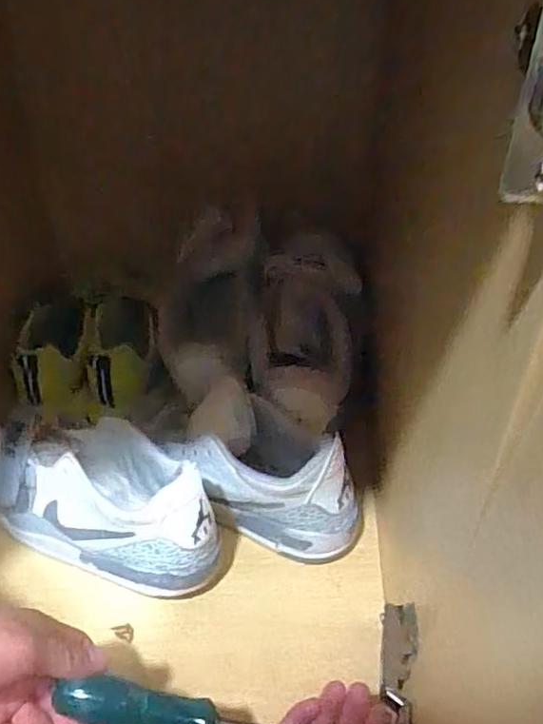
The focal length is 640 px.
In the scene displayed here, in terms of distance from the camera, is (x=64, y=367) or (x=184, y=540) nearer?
(x=184, y=540)

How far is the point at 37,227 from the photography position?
2.177 ft

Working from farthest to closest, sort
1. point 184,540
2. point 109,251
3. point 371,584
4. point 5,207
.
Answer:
point 109,251 → point 5,207 → point 371,584 → point 184,540

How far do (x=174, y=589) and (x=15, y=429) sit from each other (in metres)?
0.194

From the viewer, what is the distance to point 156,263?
2.380 ft

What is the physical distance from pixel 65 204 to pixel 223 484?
0.337 metres

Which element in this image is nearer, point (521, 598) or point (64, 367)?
point (521, 598)

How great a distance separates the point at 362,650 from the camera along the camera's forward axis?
46.7 centimetres

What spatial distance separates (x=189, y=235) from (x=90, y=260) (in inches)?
4.37

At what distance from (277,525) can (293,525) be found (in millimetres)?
16

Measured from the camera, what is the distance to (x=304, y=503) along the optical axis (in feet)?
1.622

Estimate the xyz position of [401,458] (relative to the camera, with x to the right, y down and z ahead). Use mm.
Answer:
(107, 81, 530)

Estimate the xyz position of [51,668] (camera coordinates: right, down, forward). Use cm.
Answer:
(-12.7, 17.6, 34.0)

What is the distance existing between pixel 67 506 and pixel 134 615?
0.103m

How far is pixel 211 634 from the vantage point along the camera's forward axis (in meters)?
0.478

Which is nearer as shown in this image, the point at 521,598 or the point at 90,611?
the point at 90,611

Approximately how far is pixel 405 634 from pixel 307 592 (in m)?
0.134

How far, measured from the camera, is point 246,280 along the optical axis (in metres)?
0.710

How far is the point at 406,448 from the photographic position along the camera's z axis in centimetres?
52.9

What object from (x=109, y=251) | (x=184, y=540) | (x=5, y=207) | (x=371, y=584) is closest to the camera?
(x=184, y=540)

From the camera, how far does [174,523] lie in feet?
1.504

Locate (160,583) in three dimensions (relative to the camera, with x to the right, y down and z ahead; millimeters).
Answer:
(-89, 176, 484)

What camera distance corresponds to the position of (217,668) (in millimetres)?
455
